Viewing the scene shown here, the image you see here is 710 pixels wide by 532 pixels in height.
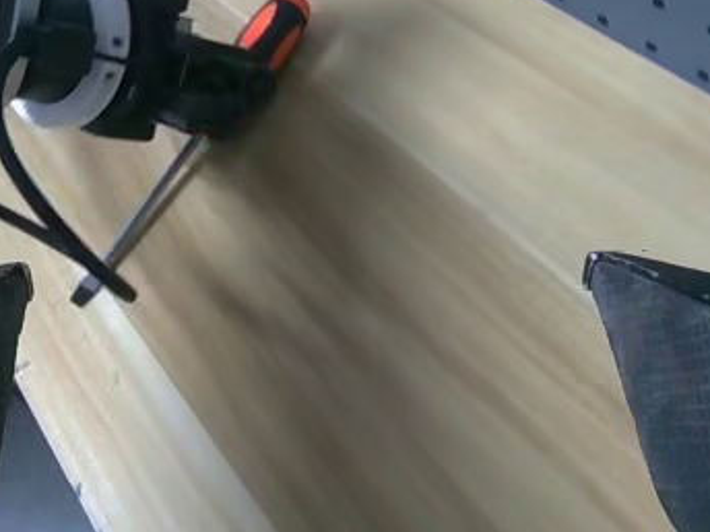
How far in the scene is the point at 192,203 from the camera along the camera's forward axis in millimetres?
360

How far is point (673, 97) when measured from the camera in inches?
12.92

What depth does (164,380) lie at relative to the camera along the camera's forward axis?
31.9cm

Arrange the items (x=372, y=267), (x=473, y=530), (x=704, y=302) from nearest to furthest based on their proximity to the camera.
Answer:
(x=704, y=302), (x=473, y=530), (x=372, y=267)

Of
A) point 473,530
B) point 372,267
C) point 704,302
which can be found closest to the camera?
point 704,302

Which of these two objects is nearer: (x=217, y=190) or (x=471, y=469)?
(x=471, y=469)

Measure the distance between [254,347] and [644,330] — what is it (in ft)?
0.762

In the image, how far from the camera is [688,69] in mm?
323

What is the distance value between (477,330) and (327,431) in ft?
0.213

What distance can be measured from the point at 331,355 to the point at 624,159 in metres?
0.133

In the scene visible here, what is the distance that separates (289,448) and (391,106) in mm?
155

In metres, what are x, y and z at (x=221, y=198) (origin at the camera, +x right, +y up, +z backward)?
(-0.059, 0.030, -0.357)

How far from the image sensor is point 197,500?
0.962ft

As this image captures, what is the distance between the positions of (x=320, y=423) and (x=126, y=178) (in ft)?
0.514

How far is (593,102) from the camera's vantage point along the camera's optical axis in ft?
1.102

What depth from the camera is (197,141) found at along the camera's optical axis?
14.67 inches

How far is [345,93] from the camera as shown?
14.56 inches

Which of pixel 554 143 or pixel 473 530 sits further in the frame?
pixel 554 143

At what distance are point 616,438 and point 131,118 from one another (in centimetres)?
20.3

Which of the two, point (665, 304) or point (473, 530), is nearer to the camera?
point (665, 304)

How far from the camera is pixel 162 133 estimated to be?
385 millimetres

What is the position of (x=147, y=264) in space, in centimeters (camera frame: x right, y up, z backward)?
(-9.0, 0.0, -34.8)

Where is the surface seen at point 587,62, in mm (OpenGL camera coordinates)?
(94, 83, -345)
